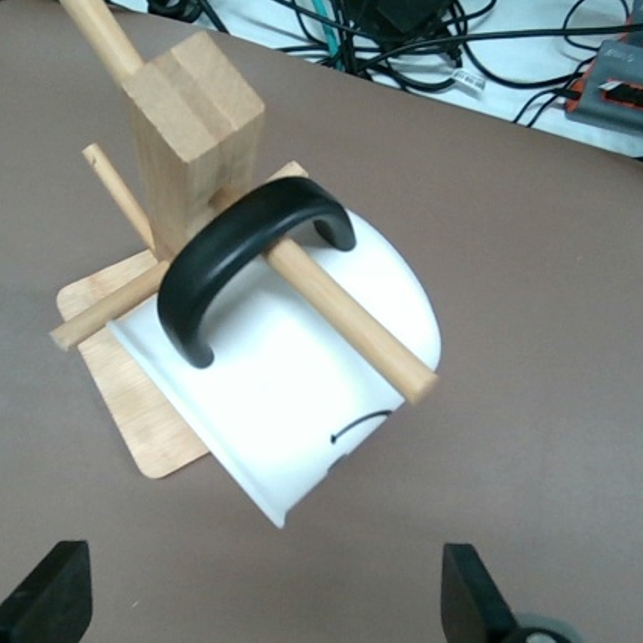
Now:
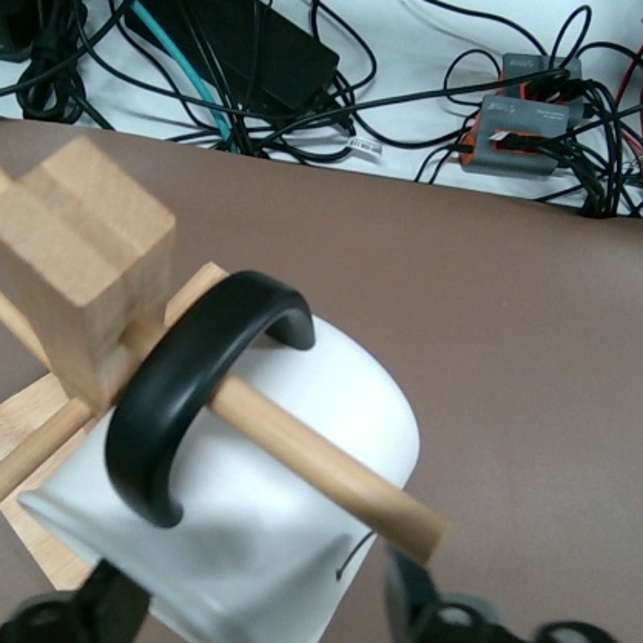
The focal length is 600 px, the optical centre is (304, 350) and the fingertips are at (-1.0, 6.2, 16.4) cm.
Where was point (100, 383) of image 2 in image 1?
[187, 238]
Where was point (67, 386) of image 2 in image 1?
[159, 250]
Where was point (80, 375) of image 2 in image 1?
[174, 233]
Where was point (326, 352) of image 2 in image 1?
[363, 251]
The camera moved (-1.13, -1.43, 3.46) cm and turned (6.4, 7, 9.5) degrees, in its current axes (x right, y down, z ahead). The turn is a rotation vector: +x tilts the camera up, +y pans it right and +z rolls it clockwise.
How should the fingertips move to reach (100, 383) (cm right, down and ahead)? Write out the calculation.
Match in image 1: (187, 238)
Lens distortion: small
Corrected for the turn = (187, 238) rotated by (-6.4, -7, -9.5) degrees = (99, 331)
Disparity in y = 331 - 383 = -52 px
Pixels from centre = 331 - 350 = -19 px
Depth = (focal length × move down - pixels from centre × move ahead) / disparity = (600 × (-1.43) - (-19) × 3.46) / (-52) = (-858 - (-65.74)) / (-52) = -792.26 / (-52) = 15.2 cm
Right of the camera = (x - centre x) × depth / focal length = (100 - 304) × 15.2 / 600 = -5.2 cm
Down from the camera = (y - centre y) × depth / focal length = (383 - 350) × 15.2 / 600 = 0.8 cm
Offset = (right, down, depth) - fingertips = (-5.2, 0.8, 15.2) - (-1.0, 6.2, 16.4) = (-4.2, -5.4, -1.2) cm
Would the fingertips close on that exact spot? no
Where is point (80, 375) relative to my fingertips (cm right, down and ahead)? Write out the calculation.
Match in image 1: (174, 233)
Lens distortion: small
Corrected for the turn = (174, 233) rotated by (-6.4, -7, -9.5) degrees = (85, 328)
Disparity in y = 328 - 375 = -47 px
Pixels from centre = 328 - 350 = -22 px
Depth = (focal length × move down - pixels from centre × move ahead) / disparity = (600 × (-1.43) - (-22) × 3.46) / (-47) = (-858 - (-76.12)) / (-47) = -781.88 / (-47) = 16.6 cm
Right of the camera = (x - centre x) × depth / focal length = (80 - 304) × 16.6 / 600 = -6.2 cm
Down from the camera = (y - centre y) × depth / focal length = (375 - 350) × 16.6 / 600 = 0.7 cm
Offset = (right, down, depth) - fingertips = (-6.2, 0.7, 16.6) - (-1.0, 6.2, 16.4) = (-5.2, -5.5, 0.2) cm
Would the fingertips close on that exact spot? no
